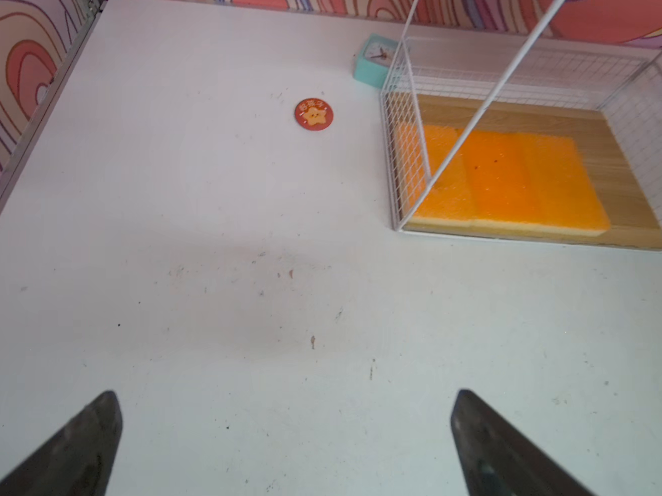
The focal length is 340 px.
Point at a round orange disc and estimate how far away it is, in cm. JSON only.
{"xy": [313, 112], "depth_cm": 42.8}
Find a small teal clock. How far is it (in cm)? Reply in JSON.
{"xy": [373, 62], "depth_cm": 44.1}
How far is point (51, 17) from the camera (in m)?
0.486
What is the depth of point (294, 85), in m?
0.457
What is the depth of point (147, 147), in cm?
39.7
